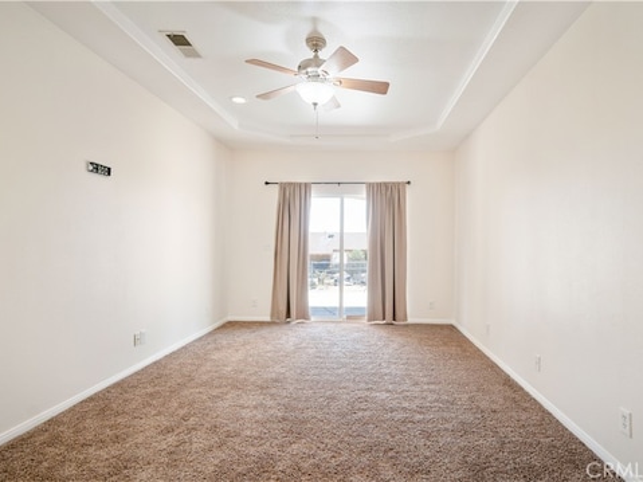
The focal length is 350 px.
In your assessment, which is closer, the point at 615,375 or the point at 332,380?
the point at 615,375

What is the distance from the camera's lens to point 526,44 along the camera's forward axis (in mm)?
2309

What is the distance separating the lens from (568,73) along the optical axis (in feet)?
6.91

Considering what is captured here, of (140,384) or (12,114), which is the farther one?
(140,384)

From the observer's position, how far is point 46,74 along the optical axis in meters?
2.54

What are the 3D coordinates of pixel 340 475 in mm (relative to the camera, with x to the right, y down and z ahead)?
(107, 1205, 1797)

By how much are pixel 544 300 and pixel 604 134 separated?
4.02 feet

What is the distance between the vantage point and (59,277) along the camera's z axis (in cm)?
266

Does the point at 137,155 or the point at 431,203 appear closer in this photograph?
the point at 137,155

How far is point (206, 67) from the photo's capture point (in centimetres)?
317

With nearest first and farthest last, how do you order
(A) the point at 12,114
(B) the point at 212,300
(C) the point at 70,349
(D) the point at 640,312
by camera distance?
(D) the point at 640,312 < (A) the point at 12,114 < (C) the point at 70,349 < (B) the point at 212,300

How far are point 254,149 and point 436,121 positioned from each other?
278cm

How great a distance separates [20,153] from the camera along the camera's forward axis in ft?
7.80

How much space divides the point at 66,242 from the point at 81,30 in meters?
1.45

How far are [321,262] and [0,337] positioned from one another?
3776mm

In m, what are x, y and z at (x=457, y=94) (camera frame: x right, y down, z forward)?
(1.34, -1.44, 3.30)

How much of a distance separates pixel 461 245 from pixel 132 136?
400 cm

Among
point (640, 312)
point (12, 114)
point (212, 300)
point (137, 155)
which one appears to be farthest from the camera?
point (212, 300)

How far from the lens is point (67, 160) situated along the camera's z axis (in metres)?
2.71

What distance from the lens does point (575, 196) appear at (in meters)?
2.04

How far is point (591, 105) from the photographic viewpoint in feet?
6.18

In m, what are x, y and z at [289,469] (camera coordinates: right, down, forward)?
(-0.16, 1.20, 1.88)

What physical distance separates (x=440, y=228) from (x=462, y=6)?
11.3 ft
